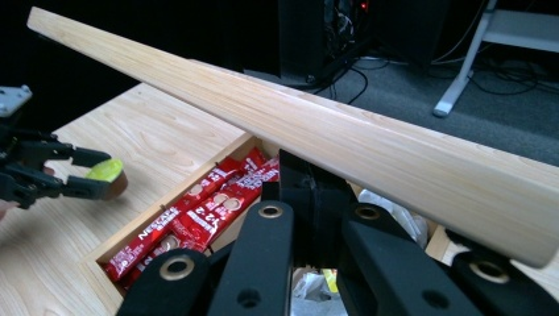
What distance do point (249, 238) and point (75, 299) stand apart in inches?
13.00

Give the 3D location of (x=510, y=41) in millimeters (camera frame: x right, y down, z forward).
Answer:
(1126, -566, 1381)

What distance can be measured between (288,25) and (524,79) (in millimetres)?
1333

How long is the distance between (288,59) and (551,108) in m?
1.35

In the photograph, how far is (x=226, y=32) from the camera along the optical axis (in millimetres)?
1431

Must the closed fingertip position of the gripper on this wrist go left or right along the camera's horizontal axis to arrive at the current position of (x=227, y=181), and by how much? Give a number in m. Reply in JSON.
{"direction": "left", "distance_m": 0.061}

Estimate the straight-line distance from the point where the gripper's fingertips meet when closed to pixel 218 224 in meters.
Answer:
0.15

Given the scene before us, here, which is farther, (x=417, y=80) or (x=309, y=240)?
(x=417, y=80)

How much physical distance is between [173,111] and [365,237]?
51.5 cm

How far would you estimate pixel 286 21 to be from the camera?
1.50m

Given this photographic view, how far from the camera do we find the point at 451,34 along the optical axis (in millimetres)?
1655

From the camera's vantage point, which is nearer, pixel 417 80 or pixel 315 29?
pixel 315 29

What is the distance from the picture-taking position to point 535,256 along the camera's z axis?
0.05 m

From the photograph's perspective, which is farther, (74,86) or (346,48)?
(346,48)

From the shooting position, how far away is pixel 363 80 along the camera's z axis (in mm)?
1734

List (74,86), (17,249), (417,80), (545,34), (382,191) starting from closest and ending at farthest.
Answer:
1. (382,191)
2. (17,249)
3. (74,86)
4. (545,34)
5. (417,80)

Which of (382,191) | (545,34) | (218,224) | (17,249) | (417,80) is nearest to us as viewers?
(382,191)

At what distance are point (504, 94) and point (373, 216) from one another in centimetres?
188.5

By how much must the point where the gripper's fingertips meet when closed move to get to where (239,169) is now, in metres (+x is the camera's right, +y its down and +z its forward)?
(-0.049, 0.005, 0.181)

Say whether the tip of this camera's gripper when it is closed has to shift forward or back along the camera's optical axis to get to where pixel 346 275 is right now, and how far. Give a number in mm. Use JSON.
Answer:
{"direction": "back", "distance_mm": 36}

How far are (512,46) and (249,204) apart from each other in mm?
2105

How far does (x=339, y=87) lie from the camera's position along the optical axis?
1713mm

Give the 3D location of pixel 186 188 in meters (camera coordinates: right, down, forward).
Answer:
(-0.091, 0.031, 0.283)

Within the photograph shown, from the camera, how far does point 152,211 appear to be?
267 mm

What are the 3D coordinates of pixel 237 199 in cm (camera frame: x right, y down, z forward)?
(-3.7, 3.8, 26.2)

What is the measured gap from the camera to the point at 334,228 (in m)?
0.08

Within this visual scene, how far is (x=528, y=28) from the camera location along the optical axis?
1.33 meters
